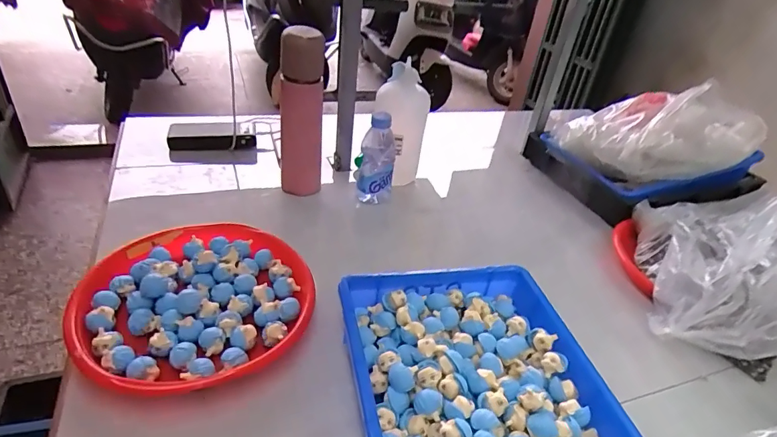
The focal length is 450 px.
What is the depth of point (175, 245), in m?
0.50
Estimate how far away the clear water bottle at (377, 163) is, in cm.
74.6
